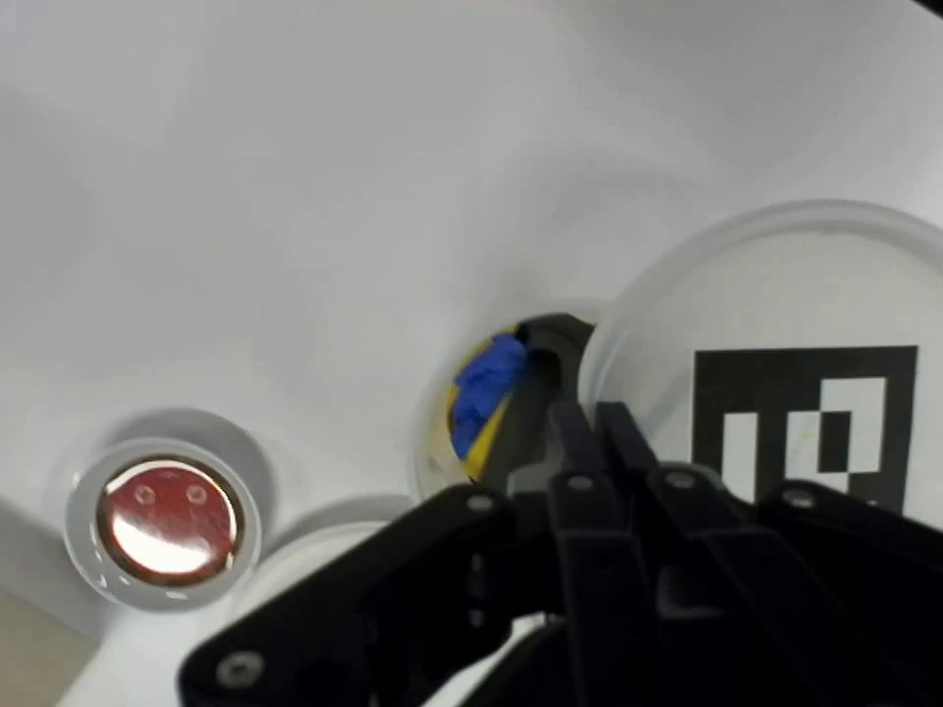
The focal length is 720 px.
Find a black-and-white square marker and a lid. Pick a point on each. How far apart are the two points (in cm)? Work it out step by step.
Black-and-white square marker: pixel (804, 410), depth ~ 18.4 cm
Lid: pixel (816, 352), depth ~ 18.2 cm
Offset across the image ~ 1.5 cm
Depth offset = 18.4 - 18.2 = 0.2 cm
Total distance = sqrt(offset across the image**2 + depth offset**2) = sqrt(1.5**2 + 0.2**2) = 1.5 cm
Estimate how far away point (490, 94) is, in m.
0.300
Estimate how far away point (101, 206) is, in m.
0.304
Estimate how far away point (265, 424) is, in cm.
32.8
